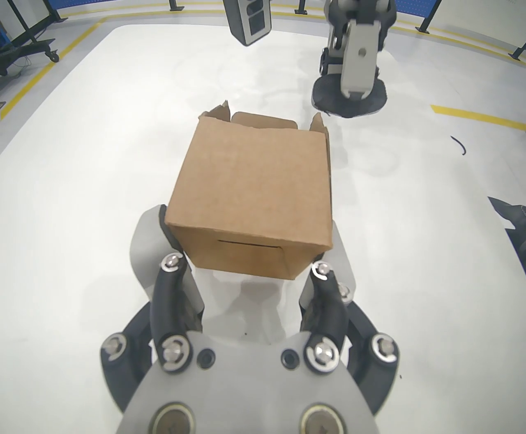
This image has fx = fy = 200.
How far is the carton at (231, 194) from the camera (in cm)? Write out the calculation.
True span ≈ 7.9 cm
Endpoints: (172, 193), (331, 198)
Span in the image = √((331 − 172)² + (198 − 193)²) = 159 px
Distance from the camera = focal length × true span ÷ span in the image = 200 × 7.9 ÷ 159 = 9.9 cm
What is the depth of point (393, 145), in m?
0.25
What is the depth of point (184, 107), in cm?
25.5
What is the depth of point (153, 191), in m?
0.19
